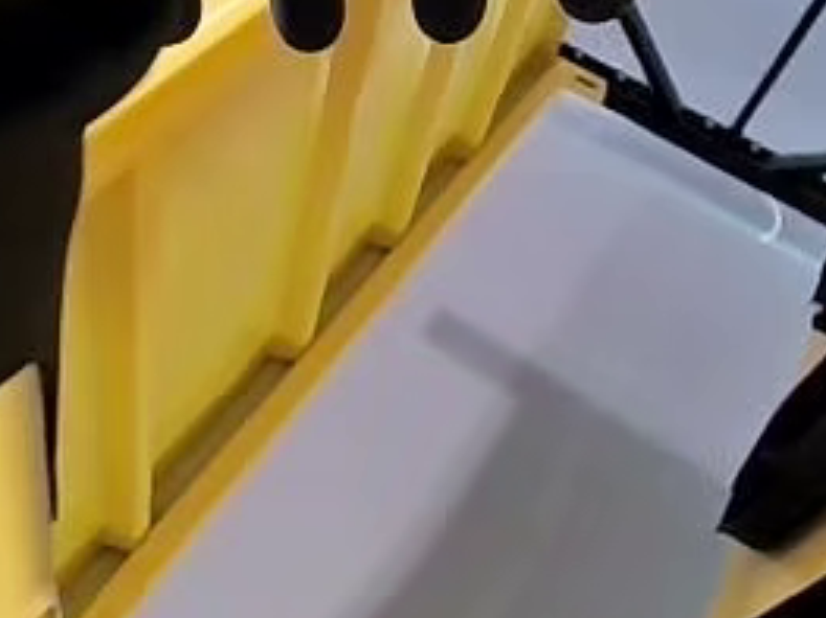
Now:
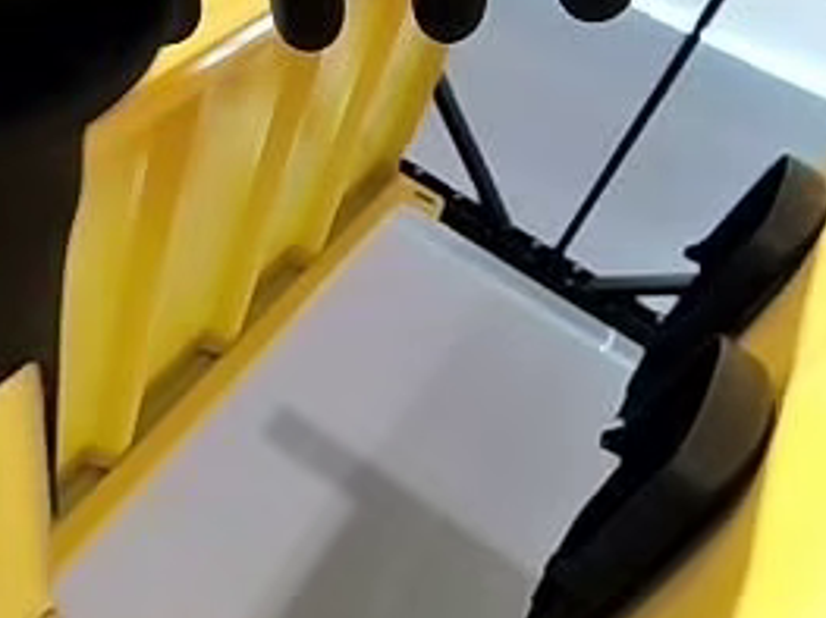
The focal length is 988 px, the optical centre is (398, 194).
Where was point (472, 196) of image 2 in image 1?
[639, 76]
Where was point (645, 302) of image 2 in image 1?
out of view
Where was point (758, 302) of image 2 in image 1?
out of view
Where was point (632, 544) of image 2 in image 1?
out of view
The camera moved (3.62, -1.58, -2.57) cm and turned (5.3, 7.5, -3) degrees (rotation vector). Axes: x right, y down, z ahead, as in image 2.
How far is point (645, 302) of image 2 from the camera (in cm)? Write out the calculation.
Match in image 1: out of view, so can't triangulate
Depth ≈ 100.4 cm
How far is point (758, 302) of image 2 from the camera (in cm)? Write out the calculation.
Match in image 1: out of view, so can't triangulate
Depth ≈ 68.4 cm
